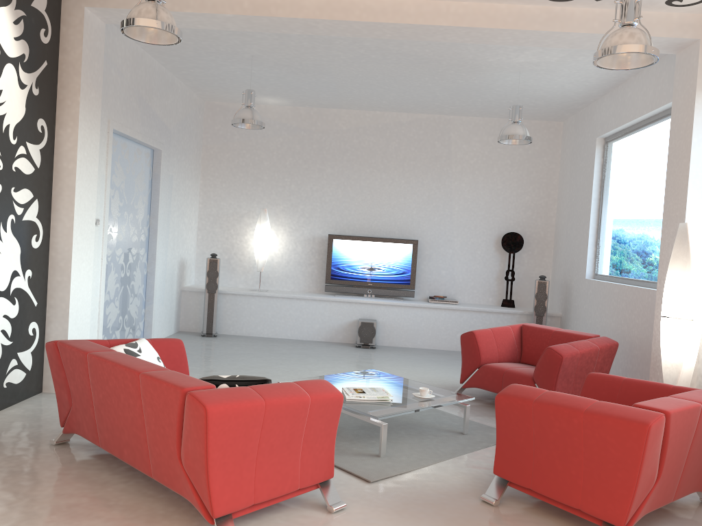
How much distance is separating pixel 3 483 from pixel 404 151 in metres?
7.19

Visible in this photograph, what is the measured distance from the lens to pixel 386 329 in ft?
28.9

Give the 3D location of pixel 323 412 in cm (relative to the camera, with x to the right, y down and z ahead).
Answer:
(-15, 81, 327)

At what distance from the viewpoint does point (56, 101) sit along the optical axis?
5.16 meters

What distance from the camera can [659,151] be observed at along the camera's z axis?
626 cm

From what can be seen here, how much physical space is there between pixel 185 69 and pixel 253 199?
93.6 inches

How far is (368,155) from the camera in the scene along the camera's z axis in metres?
9.35

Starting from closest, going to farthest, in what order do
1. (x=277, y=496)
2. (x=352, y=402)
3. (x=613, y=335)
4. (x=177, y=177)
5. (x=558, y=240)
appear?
(x=277, y=496)
(x=352, y=402)
(x=613, y=335)
(x=177, y=177)
(x=558, y=240)

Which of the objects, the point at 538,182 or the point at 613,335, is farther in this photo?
the point at 538,182

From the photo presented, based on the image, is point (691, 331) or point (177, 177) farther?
point (177, 177)

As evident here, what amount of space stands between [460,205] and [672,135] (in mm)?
4169

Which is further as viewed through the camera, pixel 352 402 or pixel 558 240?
pixel 558 240

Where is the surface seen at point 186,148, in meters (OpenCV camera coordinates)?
(-2.35, -1.64, 8.67)

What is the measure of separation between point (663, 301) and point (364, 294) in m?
5.02

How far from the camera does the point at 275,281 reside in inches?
373

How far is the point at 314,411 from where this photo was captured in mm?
3211

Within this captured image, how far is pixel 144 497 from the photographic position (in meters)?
3.32

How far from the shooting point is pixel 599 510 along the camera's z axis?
310 cm

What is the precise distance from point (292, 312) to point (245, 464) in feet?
19.5

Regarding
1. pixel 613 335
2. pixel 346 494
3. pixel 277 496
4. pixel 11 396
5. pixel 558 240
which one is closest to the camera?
pixel 277 496

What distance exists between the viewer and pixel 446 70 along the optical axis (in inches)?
273

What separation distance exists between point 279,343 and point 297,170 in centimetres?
272

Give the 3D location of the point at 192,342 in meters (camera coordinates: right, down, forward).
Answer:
(-2.11, 1.06, 8.11)
